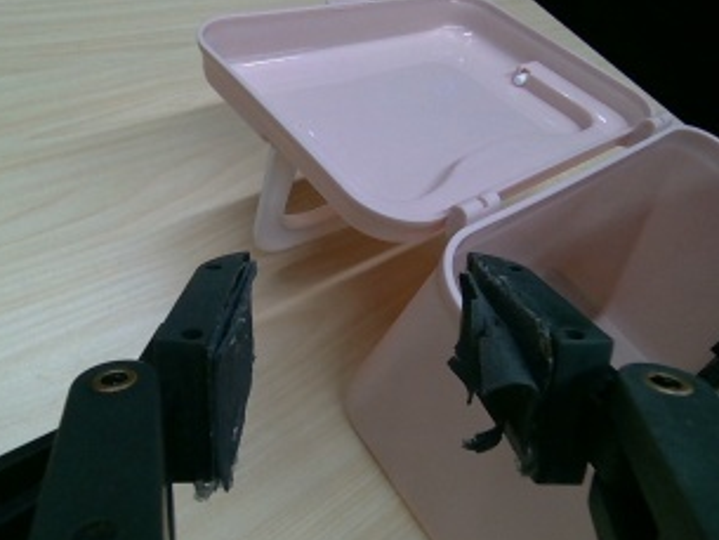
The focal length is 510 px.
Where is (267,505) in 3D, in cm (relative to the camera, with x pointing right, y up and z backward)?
(-4.2, -10.6, -22.7)

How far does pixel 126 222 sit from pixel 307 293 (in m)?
0.112

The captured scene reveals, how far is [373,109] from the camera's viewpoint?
0.881ft

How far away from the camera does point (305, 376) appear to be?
268mm

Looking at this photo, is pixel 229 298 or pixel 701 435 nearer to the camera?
pixel 701 435

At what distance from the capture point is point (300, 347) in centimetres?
27.6

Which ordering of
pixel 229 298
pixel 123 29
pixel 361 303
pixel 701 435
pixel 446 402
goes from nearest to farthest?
pixel 701 435
pixel 229 298
pixel 446 402
pixel 361 303
pixel 123 29

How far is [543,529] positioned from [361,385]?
0.304 feet

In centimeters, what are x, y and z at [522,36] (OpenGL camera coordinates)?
(10.3, 14.9, -33.4)

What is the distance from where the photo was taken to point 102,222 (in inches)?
10.85

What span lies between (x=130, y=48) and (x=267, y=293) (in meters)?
0.226

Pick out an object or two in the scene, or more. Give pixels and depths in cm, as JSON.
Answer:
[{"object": "box", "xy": [571, 258], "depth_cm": 34.0}, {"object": "lid", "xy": [430, 102], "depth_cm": 28.8}]

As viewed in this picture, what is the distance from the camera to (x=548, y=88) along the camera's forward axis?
0.316 m

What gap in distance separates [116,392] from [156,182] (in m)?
0.266

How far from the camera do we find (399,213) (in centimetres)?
18.9

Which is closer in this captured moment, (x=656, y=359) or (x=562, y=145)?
(x=562, y=145)

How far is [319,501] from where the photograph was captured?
236 mm

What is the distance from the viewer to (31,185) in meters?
0.273
